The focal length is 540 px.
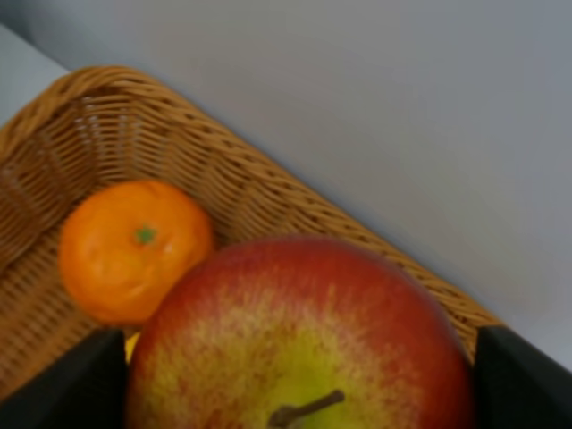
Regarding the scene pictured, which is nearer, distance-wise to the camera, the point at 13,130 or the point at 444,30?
the point at 444,30

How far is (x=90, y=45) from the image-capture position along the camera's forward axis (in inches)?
12.52

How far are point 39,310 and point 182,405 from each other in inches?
8.21

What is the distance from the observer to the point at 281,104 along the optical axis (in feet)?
0.874

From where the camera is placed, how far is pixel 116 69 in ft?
0.914

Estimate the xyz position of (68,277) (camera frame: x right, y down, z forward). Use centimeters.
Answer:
(-9.9, 2.7, 24.9)

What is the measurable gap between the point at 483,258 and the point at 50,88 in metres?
0.233

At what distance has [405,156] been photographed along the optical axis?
254 mm

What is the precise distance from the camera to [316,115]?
26.1cm

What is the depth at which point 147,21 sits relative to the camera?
272mm

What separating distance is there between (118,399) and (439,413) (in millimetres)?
62

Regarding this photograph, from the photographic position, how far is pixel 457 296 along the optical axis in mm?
291

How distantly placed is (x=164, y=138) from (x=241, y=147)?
0.140 ft

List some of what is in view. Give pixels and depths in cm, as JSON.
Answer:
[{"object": "apple", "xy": [299, 349], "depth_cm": 9.9}, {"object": "orange", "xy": [134, 250], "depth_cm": 24.9}]

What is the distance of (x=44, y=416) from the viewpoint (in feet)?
0.260

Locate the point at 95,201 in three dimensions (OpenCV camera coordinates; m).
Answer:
(-0.087, -0.008, 0.250)

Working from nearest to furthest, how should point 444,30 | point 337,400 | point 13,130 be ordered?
point 337,400, point 444,30, point 13,130

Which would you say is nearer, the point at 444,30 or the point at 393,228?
the point at 444,30
